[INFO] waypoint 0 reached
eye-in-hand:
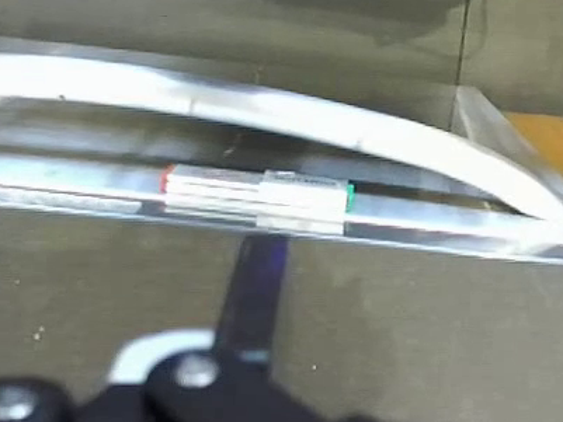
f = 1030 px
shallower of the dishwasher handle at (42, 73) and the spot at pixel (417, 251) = spot at pixel (417, 251)
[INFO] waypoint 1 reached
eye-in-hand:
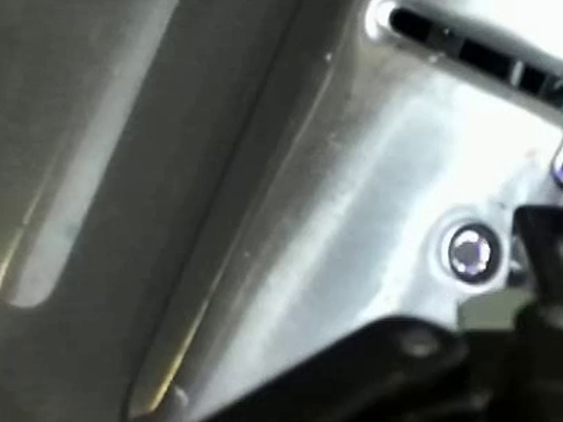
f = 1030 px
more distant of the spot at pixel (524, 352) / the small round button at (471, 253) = small round button at (471, 253)
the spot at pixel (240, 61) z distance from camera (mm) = 238
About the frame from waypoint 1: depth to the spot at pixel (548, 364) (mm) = 114
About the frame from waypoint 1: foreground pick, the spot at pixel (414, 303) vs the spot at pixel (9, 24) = spot at pixel (414, 303)
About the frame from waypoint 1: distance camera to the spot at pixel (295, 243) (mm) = 210
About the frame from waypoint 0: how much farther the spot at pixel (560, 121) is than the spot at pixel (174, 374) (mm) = 1109
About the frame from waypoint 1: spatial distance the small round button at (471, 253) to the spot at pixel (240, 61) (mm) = 82
